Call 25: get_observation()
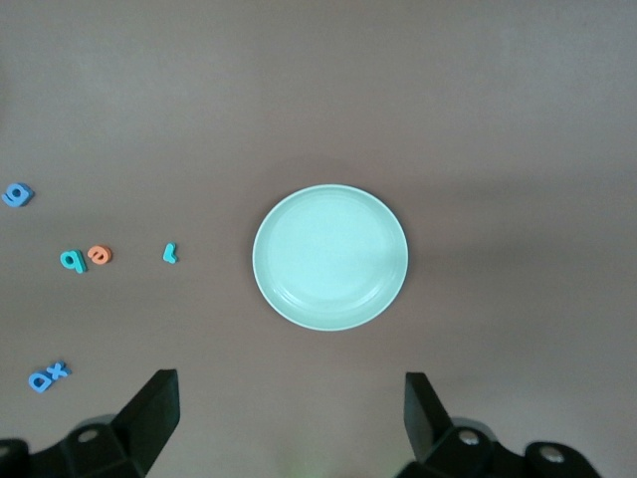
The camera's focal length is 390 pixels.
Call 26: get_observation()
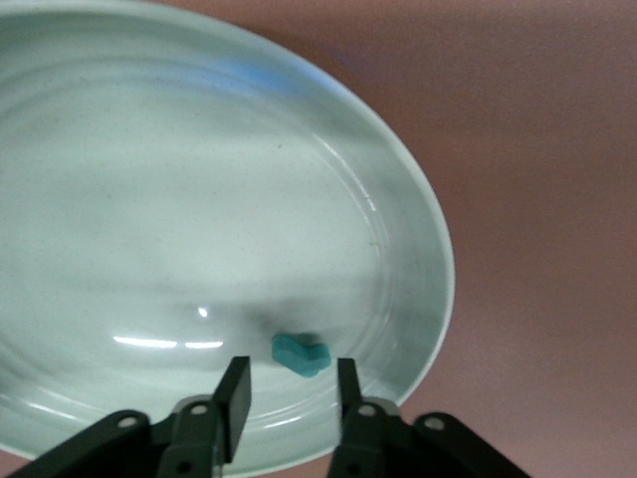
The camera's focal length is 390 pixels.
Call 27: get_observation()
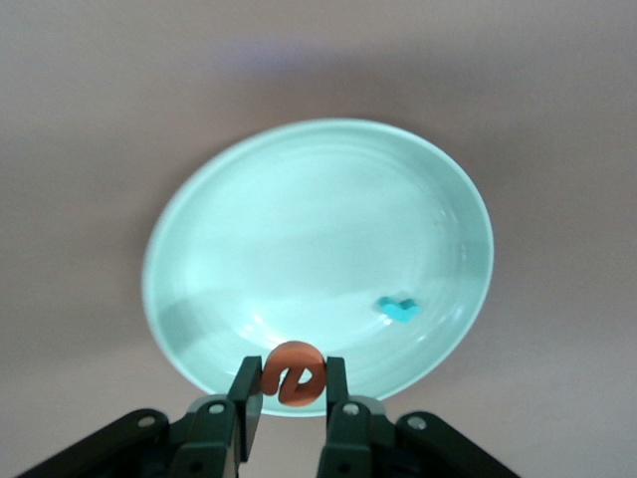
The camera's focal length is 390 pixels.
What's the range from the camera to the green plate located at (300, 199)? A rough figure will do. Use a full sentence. From the viewpoint of this photo, the green plate located at (300, 199) is 0.21 m away.
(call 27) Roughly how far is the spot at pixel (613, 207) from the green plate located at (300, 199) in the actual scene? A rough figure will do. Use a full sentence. distance from the spot at pixel (613, 207) to the green plate located at (300, 199) is roughly 0.21 m
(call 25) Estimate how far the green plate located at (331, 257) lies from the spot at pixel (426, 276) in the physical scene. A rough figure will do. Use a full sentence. The real-world distance between the spot at pixel (426, 276) and the green plate located at (331, 257) is approximately 0.13 m.
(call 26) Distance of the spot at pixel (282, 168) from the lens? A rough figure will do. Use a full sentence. The spot at pixel (282, 168) lies at roughly 0.13 m from the camera.
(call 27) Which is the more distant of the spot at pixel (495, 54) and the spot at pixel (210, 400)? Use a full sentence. Between the spot at pixel (210, 400) and the spot at pixel (495, 54), the one that lies farther from the camera is the spot at pixel (495, 54).
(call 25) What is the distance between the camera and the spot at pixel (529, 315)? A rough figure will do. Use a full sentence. Measured from the camera, the spot at pixel (529, 315) is 0.54 m away.
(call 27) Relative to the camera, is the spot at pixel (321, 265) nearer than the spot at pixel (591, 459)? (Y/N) Y
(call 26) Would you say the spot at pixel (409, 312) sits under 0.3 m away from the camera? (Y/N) Y
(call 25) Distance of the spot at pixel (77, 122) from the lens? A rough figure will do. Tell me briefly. The depth of the spot at pixel (77, 122) is 0.47 m.
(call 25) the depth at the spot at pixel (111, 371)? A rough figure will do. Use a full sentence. Relative to the camera, the spot at pixel (111, 371) sits at a depth of 0.57 m.
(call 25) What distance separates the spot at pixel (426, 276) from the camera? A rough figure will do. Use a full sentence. From where the picture was taken, the spot at pixel (426, 276) is about 0.52 m away.
